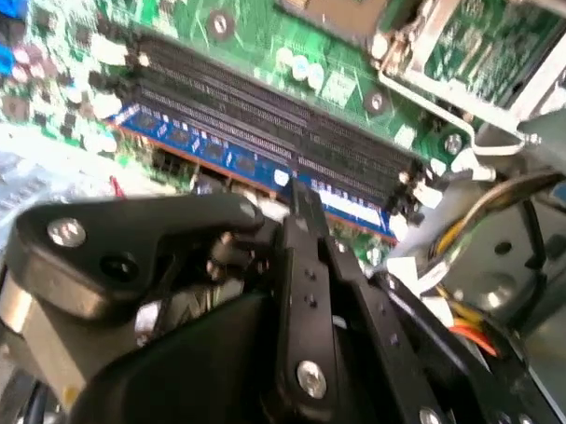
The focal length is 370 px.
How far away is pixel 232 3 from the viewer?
14.7cm

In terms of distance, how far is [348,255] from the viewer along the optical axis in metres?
0.121

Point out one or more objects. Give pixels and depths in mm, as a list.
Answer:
- blue strip [210,153]: 158 mm

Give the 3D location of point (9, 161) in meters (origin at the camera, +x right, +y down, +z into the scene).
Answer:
(-0.137, -0.025, 0.182)

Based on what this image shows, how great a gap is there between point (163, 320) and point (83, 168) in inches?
4.25

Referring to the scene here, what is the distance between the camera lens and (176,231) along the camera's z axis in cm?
8.7

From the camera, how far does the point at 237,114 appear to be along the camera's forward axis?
165 mm

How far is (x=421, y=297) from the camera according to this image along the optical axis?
18.0 centimetres

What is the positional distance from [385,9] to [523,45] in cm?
6.1

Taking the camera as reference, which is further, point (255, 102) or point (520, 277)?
point (520, 277)

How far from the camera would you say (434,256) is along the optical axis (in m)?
0.205

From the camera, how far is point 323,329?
0.248 feet

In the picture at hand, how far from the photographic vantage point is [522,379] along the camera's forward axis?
0.545ft

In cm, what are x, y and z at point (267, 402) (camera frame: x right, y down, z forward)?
(-0.3, 3.2, 6.1)

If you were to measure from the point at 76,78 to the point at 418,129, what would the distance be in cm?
15.6

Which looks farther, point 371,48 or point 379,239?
point 379,239

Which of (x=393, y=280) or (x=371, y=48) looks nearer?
(x=393, y=280)
